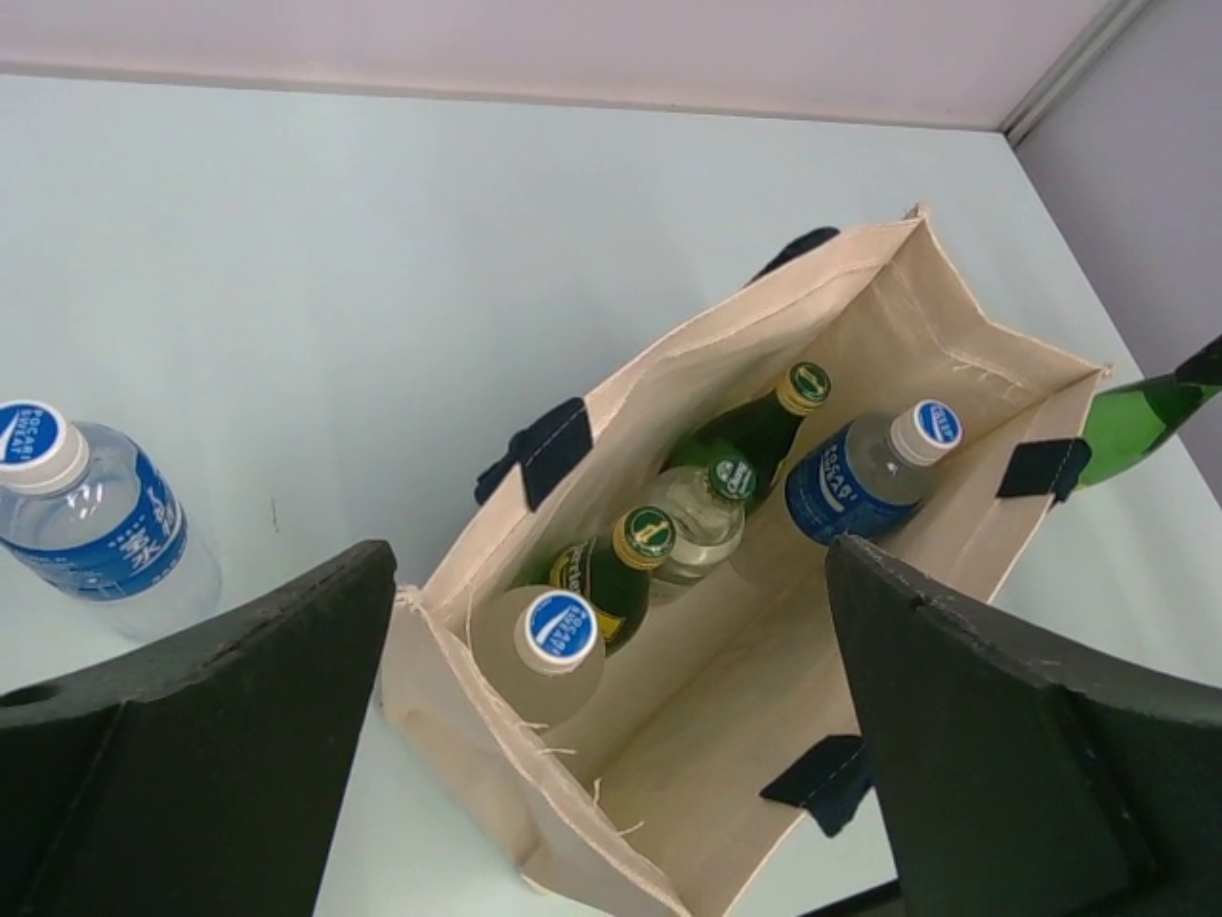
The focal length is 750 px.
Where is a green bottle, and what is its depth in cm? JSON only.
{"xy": [1135, 419], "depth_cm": 59.2}
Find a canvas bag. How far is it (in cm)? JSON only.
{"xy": [884, 323], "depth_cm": 41.7}
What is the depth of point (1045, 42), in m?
0.846
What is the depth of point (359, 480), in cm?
50.6
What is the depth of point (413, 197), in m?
0.620
